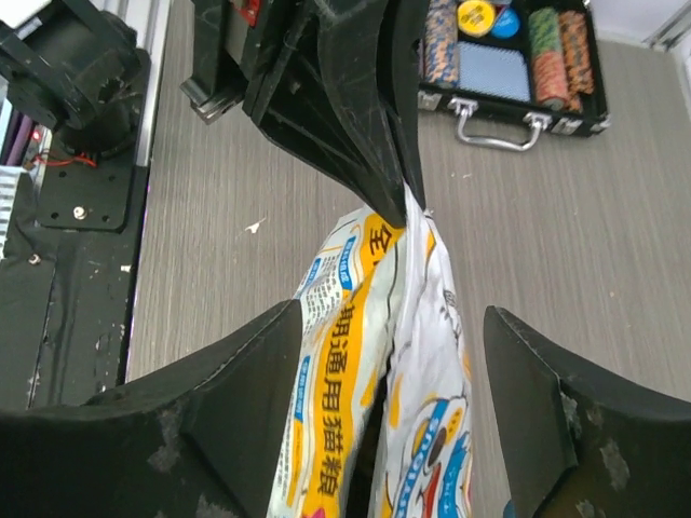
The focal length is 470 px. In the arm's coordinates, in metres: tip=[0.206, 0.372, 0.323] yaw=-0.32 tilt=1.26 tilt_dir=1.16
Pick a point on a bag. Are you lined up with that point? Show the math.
Bag: at (374, 291)
Going straight down, the gripper lands at: (348, 348)
Offset right in the image ~ 0.010 m
Offset up in the image ~ 0.025 m
Image right, in the arm's axes = (cos(yaw), sin(yaw)) = (cos(-0.32), sin(-0.32)) = (0.949, -0.315)
Image up, in the arm's axes = (-sin(yaw), cos(yaw)) = (0.315, 0.949)
Move = offset right * image right + offset up * image up = 0.010 * (0.949, -0.315) + 0.025 * (0.315, 0.949) = (0.017, 0.021) m
Target = tip + move = (0.206, 0.372) + (0.017, 0.021) = (0.223, 0.393) m
Distance to move = sqrt(0.017**2 + 0.021**2) = 0.027 m
Lined up (within 0.02 m)? 0.027 >= 0.02, so no
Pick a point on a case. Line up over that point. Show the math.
Case: at (466, 103)
Going straight down, the gripper lands at: (348, 348)
Offset right in the image ~ 0.157 m
Offset up in the image ~ 0.318 m
Image right, in the arm's axes = (cos(yaw), sin(yaw)) = (cos(-0.32), sin(-0.32)) = (0.949, -0.315)
Image up, in the arm's axes = (-sin(yaw), cos(yaw)) = (0.315, 0.949)
Move = offset right * image right + offset up * image up = 0.157 * (0.949, -0.315) + 0.318 * (0.315, 0.949) = (0.249, 0.252) m
Target = tip + move = (0.206, 0.372) + (0.249, 0.252) = (0.455, 0.624) m
Distance to move = sqrt(0.249**2 + 0.252**2) = 0.354 m
Already lined up (within 0.02 m)? 0.354 >= 0.02, so no
